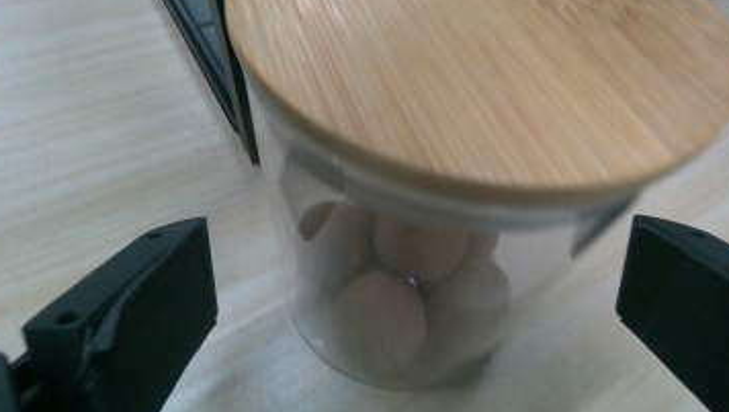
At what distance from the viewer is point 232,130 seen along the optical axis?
160mm

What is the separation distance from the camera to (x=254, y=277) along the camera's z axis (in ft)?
0.42

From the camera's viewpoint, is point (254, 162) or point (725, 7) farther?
point (725, 7)

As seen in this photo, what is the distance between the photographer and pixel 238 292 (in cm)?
12.7

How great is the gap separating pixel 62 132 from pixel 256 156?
0.225 feet

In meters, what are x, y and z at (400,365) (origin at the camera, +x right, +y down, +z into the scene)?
(0.009, 0.039, 0.107)

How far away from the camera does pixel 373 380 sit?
11.4 centimetres

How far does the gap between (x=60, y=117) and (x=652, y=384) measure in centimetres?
20.6

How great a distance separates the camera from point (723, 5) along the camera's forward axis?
0.24m

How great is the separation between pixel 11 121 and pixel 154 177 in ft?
0.19

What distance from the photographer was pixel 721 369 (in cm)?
6.9

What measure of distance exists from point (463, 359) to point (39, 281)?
118mm

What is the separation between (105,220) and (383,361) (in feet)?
0.31

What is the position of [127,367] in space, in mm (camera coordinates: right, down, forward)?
(-34, 23, 64)

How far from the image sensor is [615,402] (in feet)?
0.38

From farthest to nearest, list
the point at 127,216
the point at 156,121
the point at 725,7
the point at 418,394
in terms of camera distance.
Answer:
the point at 725,7
the point at 156,121
the point at 127,216
the point at 418,394

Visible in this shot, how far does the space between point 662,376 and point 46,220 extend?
185 mm

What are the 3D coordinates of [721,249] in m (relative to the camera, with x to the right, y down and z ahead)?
(0.060, 0.007, 0.073)

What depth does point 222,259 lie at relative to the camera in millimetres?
132

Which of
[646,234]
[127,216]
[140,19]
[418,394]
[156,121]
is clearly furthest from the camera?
[140,19]

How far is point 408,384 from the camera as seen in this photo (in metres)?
0.11

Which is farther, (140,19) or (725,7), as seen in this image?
(725,7)

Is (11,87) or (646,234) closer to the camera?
(646,234)
